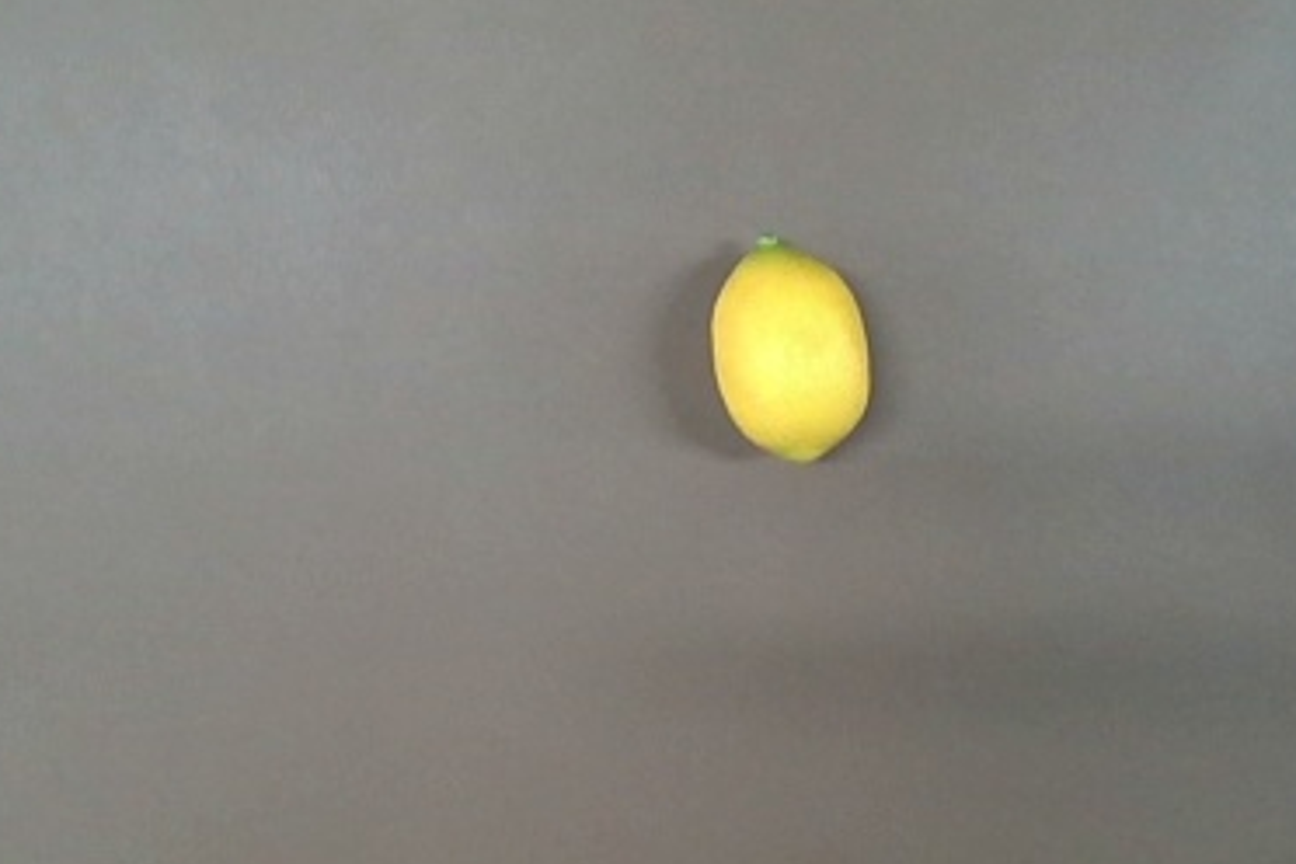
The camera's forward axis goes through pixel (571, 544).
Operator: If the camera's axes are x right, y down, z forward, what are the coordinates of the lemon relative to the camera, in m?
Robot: (0.085, -0.082, 0.531)
